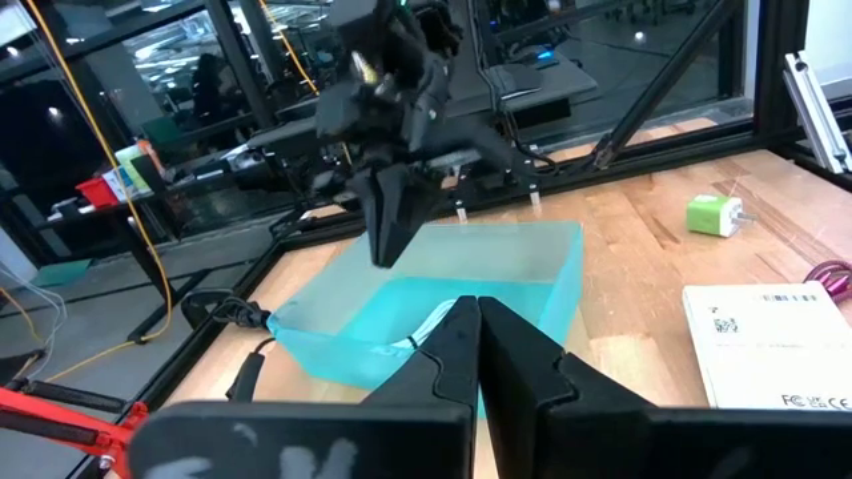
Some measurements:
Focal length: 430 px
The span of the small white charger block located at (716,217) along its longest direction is 70 mm.
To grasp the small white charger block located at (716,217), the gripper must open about 39 mm.
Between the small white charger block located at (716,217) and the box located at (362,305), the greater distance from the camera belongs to the box.
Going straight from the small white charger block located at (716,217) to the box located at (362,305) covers 376 mm.
